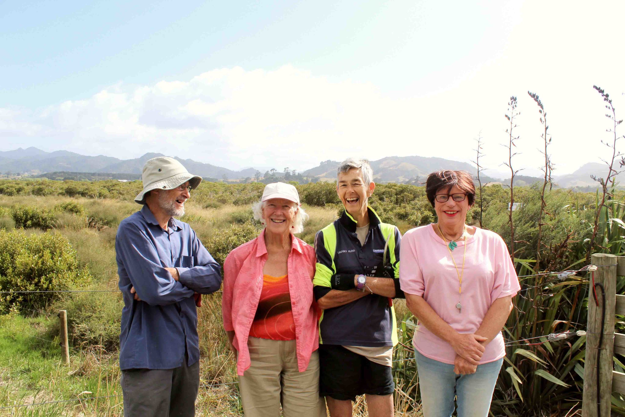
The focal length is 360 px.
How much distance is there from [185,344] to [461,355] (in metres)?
1.60

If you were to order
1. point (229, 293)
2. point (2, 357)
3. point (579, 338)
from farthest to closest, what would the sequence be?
1. point (2, 357)
2. point (579, 338)
3. point (229, 293)

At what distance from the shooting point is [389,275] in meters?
2.27

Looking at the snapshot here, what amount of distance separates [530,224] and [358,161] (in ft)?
7.26

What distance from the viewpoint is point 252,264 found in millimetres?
2342

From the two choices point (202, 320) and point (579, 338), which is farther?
point (202, 320)

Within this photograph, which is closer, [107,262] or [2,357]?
[2,357]

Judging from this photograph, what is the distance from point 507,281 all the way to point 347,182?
1.10m

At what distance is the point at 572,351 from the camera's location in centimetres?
285

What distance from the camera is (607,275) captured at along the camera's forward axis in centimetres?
235

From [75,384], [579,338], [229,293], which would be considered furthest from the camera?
[75,384]

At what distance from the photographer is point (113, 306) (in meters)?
6.16

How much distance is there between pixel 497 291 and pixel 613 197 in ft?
8.37

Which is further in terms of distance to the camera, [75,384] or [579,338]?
[75,384]

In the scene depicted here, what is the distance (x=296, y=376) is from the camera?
2.28 m

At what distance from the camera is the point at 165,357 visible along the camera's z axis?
2.08 metres

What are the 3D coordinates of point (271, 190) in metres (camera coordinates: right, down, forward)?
(-0.28, -0.12, 2.41)

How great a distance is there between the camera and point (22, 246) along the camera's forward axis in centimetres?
750

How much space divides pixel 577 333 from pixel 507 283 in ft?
3.07

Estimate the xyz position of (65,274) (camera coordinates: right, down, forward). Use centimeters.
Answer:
(-498, 132, 724)

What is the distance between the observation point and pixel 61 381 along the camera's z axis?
4.35 m

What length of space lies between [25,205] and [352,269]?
18507mm

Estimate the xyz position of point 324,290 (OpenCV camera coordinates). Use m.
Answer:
(0.07, 0.51, 2.22)
